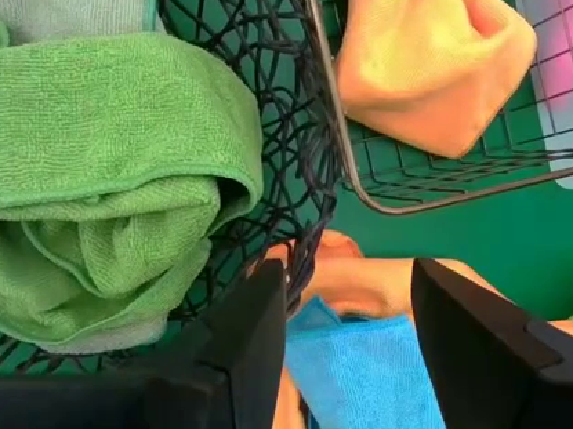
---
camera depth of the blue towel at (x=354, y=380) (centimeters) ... 28.7
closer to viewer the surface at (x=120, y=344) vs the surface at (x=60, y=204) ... surface at (x=60, y=204)
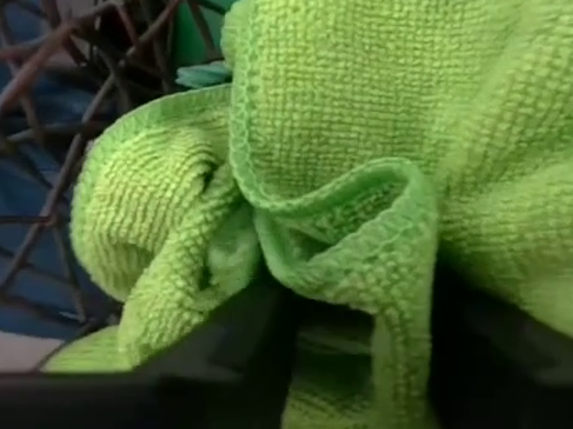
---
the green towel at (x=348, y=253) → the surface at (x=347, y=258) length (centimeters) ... 0.1
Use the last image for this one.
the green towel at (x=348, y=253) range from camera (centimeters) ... 7.2
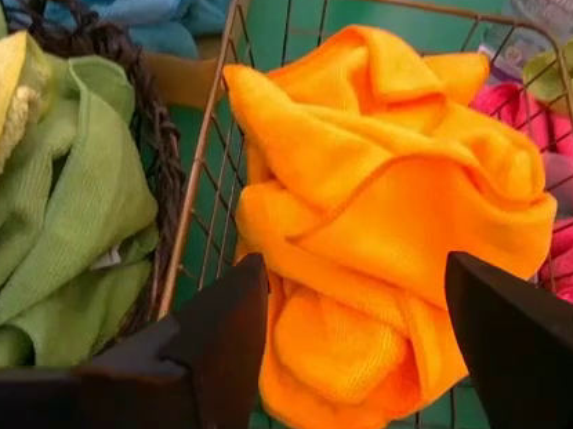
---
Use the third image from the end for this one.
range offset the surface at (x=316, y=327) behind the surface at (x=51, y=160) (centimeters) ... 10.5
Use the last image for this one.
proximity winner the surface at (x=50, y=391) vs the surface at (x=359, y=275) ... surface at (x=50, y=391)
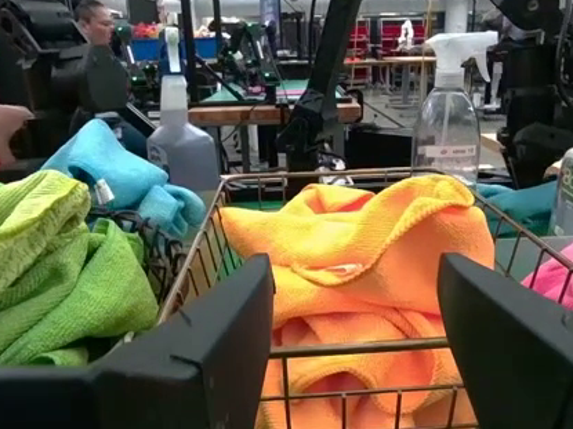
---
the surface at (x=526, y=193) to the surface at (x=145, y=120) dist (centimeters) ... 57.8
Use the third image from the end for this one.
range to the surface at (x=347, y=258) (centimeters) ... 7.1
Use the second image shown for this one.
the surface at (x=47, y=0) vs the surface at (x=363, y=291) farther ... surface at (x=47, y=0)
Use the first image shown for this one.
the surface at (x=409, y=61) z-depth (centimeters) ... 28.2
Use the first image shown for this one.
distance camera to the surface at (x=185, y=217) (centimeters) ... 20.6
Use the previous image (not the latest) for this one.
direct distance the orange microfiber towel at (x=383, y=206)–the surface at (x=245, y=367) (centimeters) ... 14.9
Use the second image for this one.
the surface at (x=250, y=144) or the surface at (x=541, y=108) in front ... surface at (x=541, y=108)
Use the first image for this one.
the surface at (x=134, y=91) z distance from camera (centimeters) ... 20.4
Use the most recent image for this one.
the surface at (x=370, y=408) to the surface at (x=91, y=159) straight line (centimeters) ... 34.0
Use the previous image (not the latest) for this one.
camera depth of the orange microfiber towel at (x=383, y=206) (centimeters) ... 22.0
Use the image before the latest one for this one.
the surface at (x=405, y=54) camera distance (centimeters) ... 27.6
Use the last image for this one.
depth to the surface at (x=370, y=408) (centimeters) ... 23.1
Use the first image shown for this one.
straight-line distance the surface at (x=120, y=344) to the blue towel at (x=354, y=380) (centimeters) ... 14.4
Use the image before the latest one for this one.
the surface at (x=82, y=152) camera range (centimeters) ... 23.6
